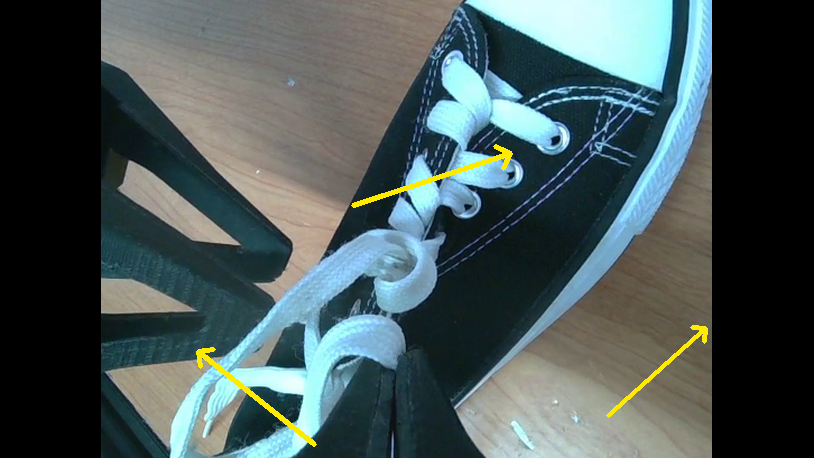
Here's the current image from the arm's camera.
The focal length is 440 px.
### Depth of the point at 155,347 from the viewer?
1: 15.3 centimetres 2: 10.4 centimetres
2

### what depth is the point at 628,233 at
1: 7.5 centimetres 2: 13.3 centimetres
2

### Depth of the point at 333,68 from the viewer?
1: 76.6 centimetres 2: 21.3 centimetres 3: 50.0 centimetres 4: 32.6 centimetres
2

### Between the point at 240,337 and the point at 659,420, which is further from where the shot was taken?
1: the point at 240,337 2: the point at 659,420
2

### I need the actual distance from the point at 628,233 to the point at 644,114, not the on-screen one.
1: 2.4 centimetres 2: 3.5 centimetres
2

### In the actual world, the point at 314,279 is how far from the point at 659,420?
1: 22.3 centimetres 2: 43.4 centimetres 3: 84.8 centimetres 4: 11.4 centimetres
4

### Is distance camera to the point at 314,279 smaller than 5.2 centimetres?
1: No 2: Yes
1

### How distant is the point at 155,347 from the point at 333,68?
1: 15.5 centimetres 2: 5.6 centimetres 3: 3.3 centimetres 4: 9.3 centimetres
1

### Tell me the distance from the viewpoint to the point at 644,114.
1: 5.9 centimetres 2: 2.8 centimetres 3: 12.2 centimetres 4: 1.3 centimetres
3

